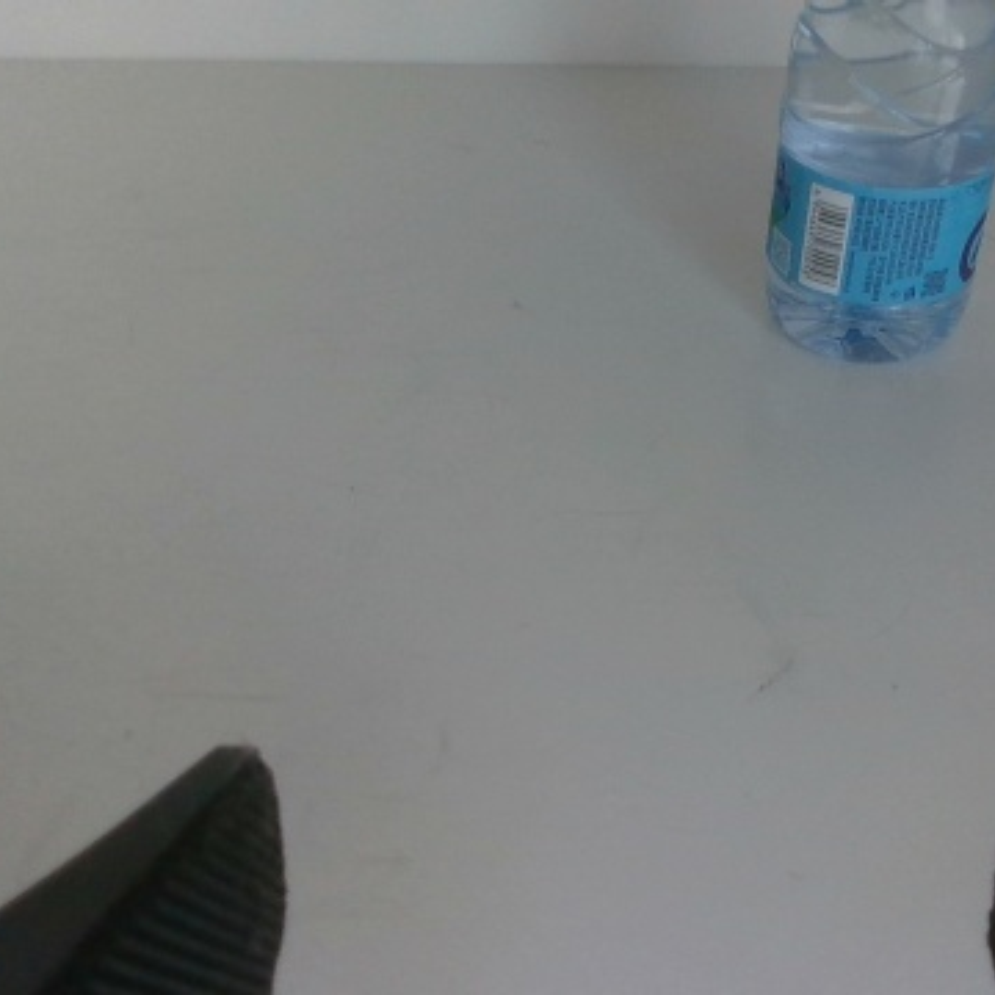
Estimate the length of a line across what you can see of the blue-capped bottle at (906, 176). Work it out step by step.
Real span ≈ 6.1 cm
Edge pixels: (779, 161), (990, 187)
Apparent span = √((990 - 779)² + (187 - 161)²) = 213 px
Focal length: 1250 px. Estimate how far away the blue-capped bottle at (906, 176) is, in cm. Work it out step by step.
Depth = focal length × real span / apparent span = 1250 × 6.1 / 213 = 35.8 cm
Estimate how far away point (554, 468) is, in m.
0.356
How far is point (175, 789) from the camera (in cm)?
10.4
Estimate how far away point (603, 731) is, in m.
0.282
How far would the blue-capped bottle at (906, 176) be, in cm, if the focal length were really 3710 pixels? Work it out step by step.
Depth = focal length × real span / apparent span = 3710 × 6.1 / 213 = 106.2 cm
